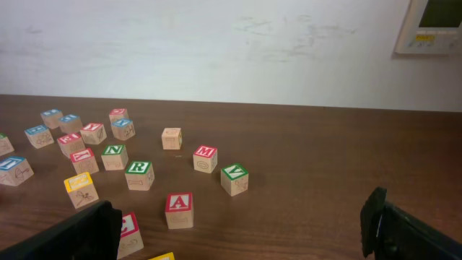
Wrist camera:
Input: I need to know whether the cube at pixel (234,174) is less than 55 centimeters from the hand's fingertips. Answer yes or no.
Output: yes
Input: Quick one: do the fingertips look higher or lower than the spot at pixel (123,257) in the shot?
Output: higher
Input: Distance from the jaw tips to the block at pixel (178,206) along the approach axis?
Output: about 14.3 centimeters
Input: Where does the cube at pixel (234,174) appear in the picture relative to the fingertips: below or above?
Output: above
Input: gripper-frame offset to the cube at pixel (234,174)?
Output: 0.7 centimeters to the right, then 12.2 centimeters down, then 20.1 centimeters forward
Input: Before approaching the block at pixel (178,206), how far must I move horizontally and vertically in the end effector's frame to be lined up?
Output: 6.1 centimeters to the left, then 12.7 centimeters down
